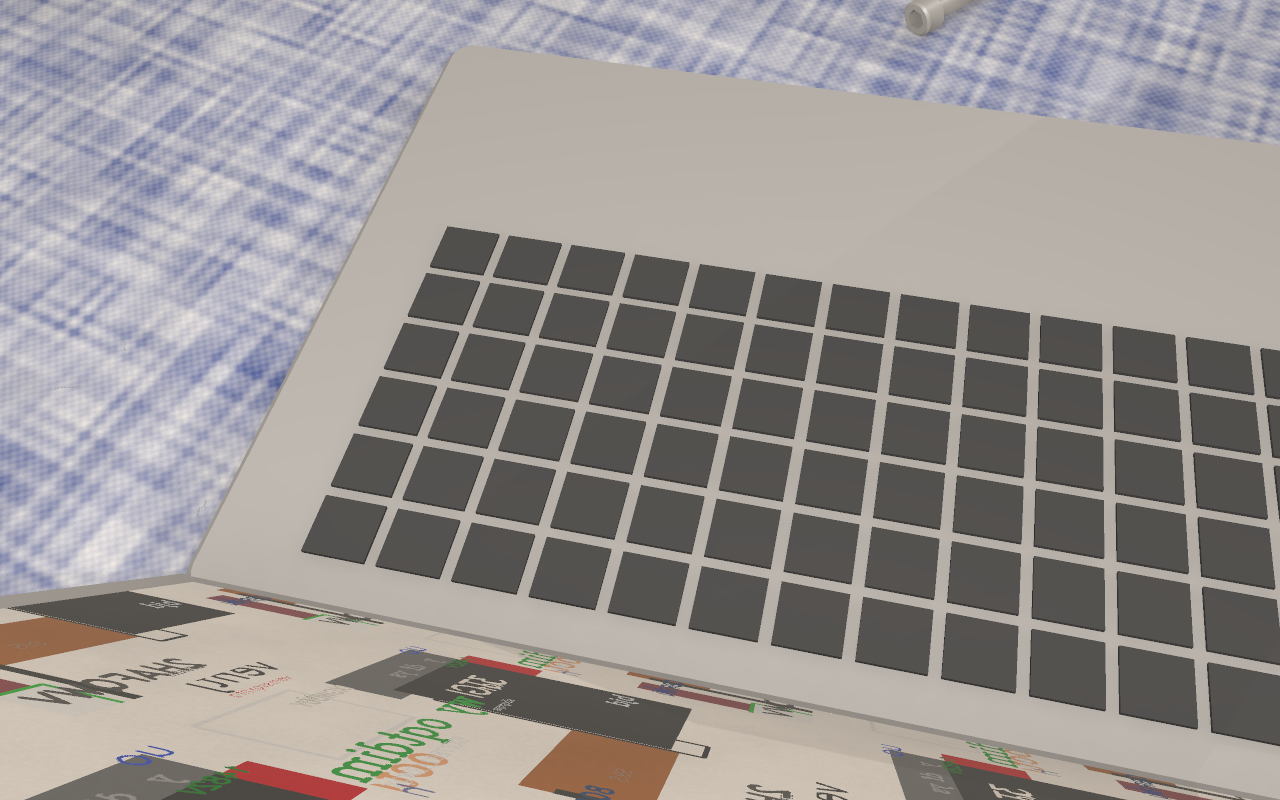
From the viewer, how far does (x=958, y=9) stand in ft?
1.371

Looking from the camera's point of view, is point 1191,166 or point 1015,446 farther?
point 1191,166

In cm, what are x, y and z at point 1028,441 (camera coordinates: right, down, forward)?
(9.8, 1.1, 29.2)

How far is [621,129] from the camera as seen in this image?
36.6 cm

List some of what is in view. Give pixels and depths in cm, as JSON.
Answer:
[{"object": "laptop", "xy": [727, 474], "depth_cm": 28.7}]

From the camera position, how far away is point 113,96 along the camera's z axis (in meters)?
0.400

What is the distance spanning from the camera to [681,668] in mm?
258

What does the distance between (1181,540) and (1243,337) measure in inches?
2.79

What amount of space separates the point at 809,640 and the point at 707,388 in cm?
7.4

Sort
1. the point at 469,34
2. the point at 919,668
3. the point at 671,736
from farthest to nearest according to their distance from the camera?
the point at 469,34
the point at 919,668
the point at 671,736

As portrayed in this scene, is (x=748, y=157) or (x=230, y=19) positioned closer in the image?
(x=748, y=157)

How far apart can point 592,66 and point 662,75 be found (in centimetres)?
2.4

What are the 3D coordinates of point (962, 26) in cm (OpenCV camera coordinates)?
(11.5, -13.4, 41.2)

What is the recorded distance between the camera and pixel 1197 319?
1.030 ft

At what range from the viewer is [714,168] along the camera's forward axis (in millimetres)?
354

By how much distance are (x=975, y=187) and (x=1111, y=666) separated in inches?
6.02

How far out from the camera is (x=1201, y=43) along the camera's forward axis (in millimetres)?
403

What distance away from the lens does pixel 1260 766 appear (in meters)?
0.242
